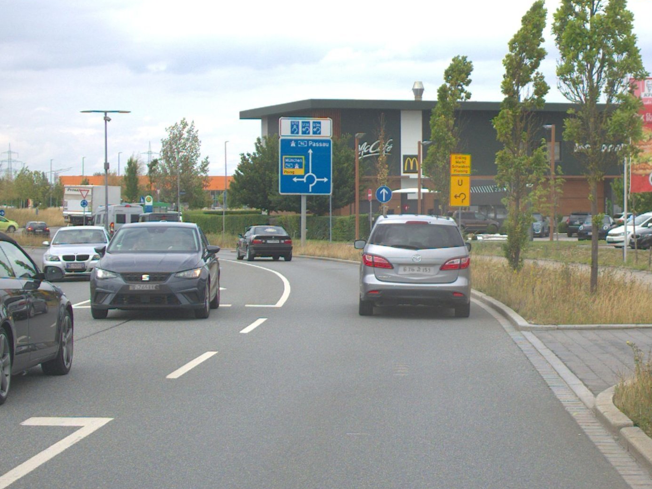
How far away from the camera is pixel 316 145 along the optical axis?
75.0 m

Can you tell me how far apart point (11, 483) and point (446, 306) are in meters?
16.0

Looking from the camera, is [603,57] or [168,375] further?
[603,57]

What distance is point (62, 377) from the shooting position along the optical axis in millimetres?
15393

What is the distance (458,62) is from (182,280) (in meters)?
24.2

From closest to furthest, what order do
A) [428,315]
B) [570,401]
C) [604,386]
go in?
[570,401]
[604,386]
[428,315]

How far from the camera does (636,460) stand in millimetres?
10470

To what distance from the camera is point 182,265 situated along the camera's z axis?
77.5 feet

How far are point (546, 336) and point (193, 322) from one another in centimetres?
519

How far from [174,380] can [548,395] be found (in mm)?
3491

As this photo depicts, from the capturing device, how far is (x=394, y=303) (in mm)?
24341

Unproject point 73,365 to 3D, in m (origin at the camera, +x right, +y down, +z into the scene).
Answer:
(-2.37, 1.13, 15.27)

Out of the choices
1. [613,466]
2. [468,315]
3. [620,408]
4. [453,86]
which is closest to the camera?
[613,466]

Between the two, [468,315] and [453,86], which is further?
[453,86]

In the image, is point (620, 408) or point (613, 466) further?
point (620, 408)

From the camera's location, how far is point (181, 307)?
23.5 metres

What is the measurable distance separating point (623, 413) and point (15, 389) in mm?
4789

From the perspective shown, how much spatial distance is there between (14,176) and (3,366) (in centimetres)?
5475

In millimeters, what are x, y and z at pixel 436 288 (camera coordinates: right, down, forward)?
(1653, 650, 24089)

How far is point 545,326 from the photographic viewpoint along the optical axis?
2199 centimetres

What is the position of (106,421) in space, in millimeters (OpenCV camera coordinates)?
(-1633, 1306, 12092)

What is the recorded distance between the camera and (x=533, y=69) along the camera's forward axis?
123 ft

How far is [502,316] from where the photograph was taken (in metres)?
26.0
